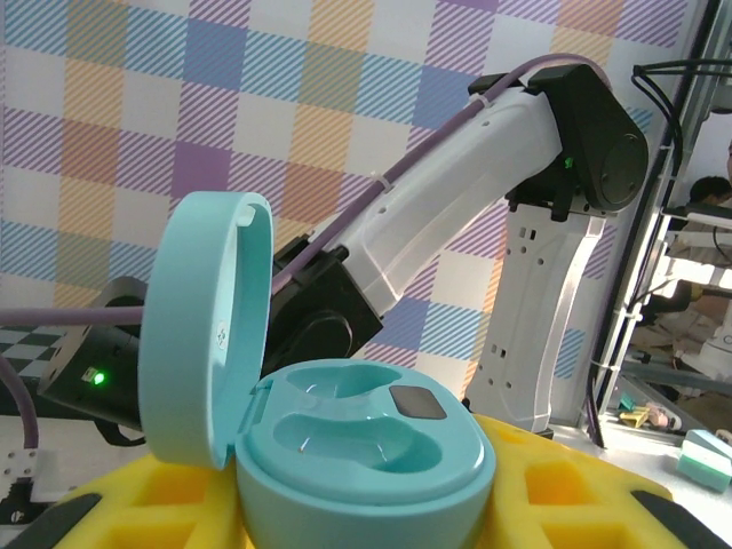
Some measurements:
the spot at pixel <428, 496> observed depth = 5.3 cm
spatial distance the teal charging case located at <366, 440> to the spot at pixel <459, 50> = 69.8 cm
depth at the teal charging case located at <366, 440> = 7.3 cm
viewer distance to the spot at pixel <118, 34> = 65.8 cm
